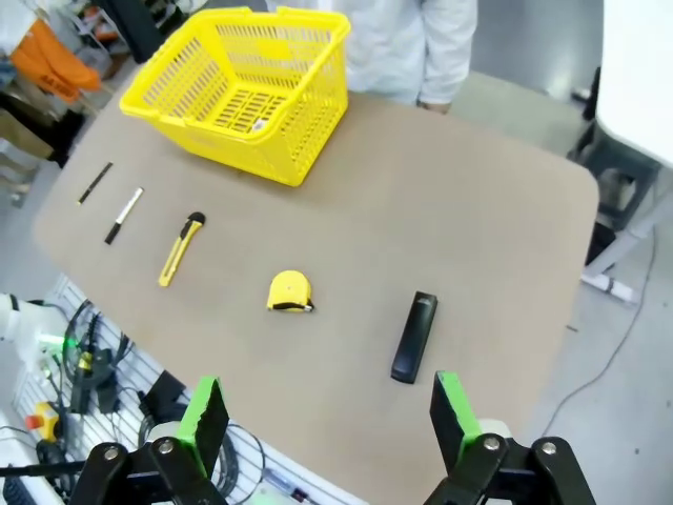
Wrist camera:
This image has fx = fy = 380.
How far is the tape measure from where the picture was taken? Use mm. Just the number.
Answer:
542
How far away does the basket sit from the point where this was shot? Use mm. Just the number.
Answer:
739
Test: the tape measure width greater than 30 mm? Write 1 for yes and 0 for no.
Answer:
1
